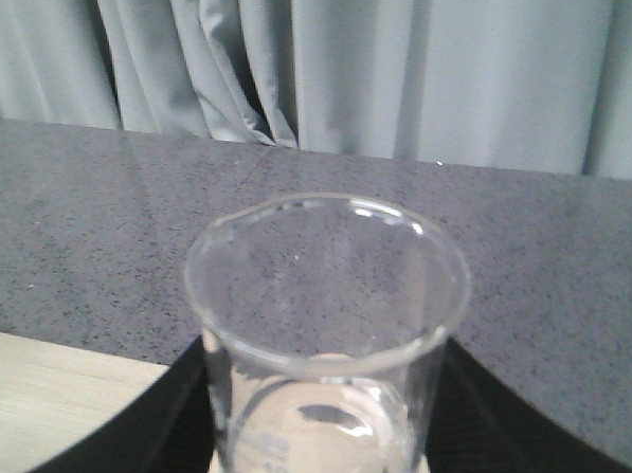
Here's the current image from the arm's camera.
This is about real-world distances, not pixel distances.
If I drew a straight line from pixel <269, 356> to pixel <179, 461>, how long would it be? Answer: About 29 millimetres
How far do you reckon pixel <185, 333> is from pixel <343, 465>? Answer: About 286 millimetres
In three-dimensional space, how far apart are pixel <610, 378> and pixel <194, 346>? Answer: About 289 millimetres
